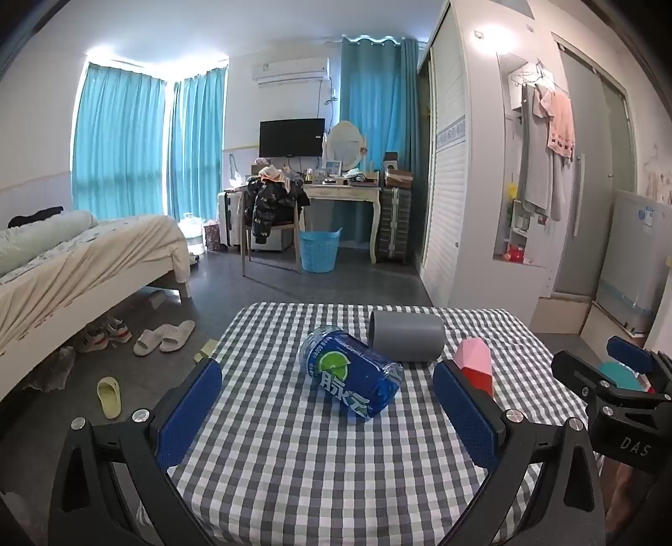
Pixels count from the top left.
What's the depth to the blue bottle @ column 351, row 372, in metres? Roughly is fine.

About 0.25 m.

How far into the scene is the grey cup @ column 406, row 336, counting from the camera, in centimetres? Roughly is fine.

About 32 cm.

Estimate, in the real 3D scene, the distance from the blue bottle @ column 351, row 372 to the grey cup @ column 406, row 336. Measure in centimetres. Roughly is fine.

About 10 cm.

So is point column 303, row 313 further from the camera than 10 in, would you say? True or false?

True.

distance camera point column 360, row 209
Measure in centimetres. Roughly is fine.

About 252 cm.

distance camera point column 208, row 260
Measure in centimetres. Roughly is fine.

About 238 cm.

